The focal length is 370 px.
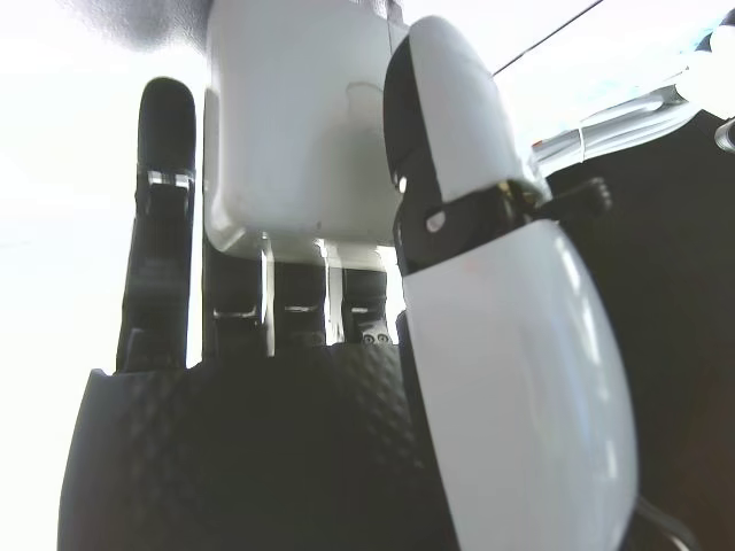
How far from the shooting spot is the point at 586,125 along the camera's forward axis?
28.8 cm

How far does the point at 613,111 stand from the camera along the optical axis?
27.1cm

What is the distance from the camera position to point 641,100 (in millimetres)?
265
